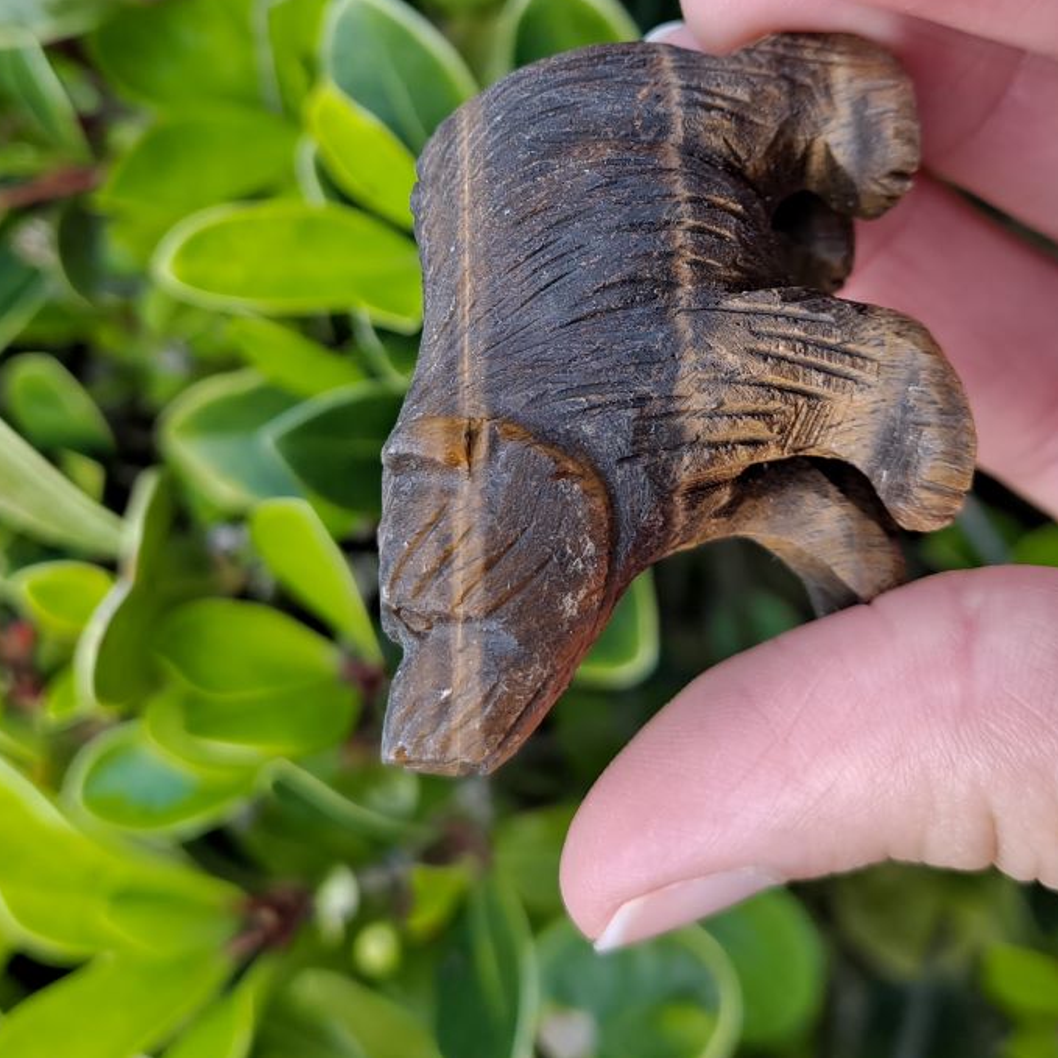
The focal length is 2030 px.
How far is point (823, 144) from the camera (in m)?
0.149
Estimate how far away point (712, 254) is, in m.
0.138
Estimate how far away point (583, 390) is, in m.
0.134
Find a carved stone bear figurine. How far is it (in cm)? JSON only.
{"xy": [648, 365], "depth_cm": 13.4}
